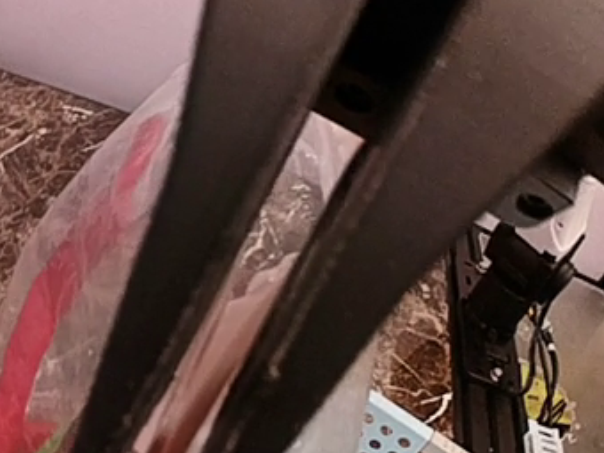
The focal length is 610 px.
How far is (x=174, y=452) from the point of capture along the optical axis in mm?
64

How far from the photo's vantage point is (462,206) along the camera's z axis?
57 millimetres

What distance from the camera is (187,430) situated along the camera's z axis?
0.07m

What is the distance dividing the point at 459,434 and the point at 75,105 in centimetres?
56.6

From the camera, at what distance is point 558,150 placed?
0.347 feet

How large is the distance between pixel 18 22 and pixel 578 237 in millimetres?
740

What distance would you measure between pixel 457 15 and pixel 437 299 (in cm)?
61.4

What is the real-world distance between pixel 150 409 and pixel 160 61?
756 millimetres

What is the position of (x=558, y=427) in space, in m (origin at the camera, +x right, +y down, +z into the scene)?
(0.262, 0.195, 0.553)

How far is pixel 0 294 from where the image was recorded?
0.44 meters

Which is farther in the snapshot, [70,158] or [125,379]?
[70,158]

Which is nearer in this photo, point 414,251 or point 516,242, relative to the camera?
point 414,251

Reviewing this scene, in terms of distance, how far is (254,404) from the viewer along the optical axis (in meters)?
0.06

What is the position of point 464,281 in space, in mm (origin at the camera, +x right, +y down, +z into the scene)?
(183, 60, 669)

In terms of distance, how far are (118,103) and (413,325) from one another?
1.607ft

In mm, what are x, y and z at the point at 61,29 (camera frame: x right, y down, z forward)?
(-318, -273, 753)

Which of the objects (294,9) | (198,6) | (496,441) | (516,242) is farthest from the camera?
(198,6)

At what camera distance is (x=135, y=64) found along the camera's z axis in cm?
76.8

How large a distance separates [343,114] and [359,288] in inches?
2.44

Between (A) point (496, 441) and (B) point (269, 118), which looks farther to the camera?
(A) point (496, 441)

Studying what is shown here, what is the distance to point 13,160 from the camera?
575 millimetres

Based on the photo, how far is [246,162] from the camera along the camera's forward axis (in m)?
0.06

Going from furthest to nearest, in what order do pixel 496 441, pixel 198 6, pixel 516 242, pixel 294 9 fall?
pixel 198 6 → pixel 516 242 → pixel 496 441 → pixel 294 9
